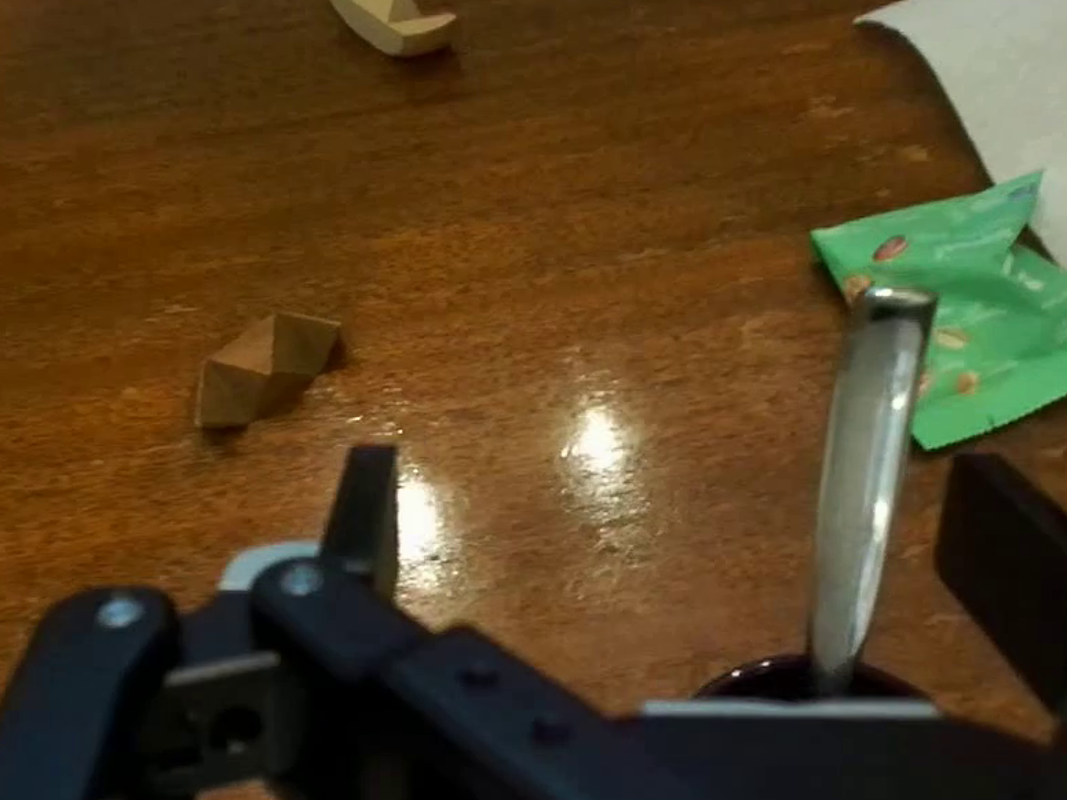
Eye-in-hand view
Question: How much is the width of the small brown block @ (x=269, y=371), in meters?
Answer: around 0.029 m

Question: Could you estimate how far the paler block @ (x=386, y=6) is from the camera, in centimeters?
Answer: around 43.6 cm

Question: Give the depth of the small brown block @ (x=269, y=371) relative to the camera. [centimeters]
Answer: around 36.6 cm

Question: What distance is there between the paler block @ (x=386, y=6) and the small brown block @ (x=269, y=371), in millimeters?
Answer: around 176 mm

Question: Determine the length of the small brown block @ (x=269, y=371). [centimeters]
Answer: around 5.9 cm

